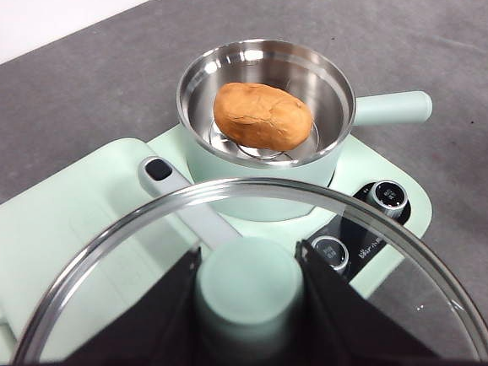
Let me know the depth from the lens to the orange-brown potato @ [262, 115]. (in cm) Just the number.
32.7
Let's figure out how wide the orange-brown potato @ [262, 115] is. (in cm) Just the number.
5.6
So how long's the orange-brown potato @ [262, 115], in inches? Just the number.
3.5
